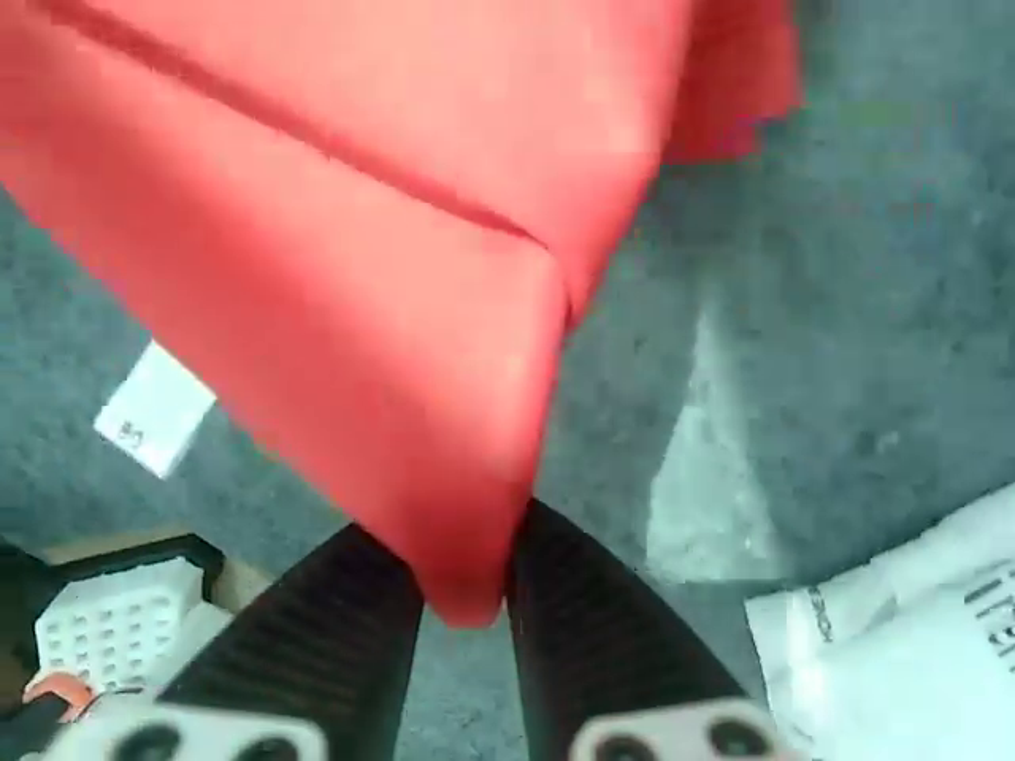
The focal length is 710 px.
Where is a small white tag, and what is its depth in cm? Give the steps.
Position in the image: (153, 409)
Endpoints: (121, 384), (192, 436)
Span in pixels = √((192 - 121)² + (436 - 384)²) = 88 px
Real span ≈ 2.6 cm
Depth = focal length × real span / span in pixels = 710 × 2.6 / 88 = 21.0 cm
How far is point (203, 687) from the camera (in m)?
0.080
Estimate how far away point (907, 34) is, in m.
0.167
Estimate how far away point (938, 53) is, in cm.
16.8
